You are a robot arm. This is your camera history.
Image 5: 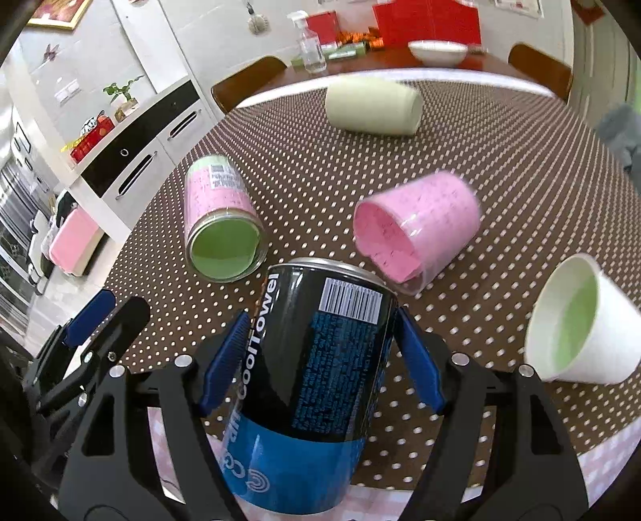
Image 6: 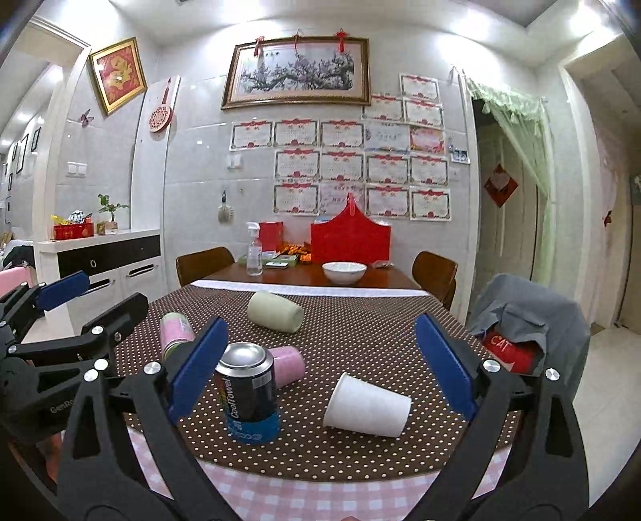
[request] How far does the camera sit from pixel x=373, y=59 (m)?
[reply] 1.307 m
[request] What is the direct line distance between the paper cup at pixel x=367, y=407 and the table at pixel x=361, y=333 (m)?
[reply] 0.298 m
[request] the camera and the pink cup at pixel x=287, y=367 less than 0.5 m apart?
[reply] Yes
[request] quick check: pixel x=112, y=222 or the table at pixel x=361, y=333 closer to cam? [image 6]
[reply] The table at pixel x=361, y=333
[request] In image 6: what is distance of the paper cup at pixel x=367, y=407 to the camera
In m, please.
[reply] 0.220 m
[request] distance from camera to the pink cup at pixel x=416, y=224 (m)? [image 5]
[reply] 0.125 m
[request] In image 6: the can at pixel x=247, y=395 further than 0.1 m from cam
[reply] Yes
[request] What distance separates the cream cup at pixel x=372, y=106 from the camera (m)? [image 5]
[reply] 0.246 m
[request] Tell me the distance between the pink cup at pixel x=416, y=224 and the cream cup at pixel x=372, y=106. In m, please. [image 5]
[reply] 0.191 m
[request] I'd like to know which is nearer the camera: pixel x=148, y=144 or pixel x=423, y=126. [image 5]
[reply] Pixel x=423, y=126
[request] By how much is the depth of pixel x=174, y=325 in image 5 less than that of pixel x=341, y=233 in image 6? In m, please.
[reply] 1.063 m
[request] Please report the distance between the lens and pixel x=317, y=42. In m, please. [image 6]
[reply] 1.289 m
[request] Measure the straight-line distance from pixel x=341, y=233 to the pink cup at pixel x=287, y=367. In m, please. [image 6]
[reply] 0.987 m
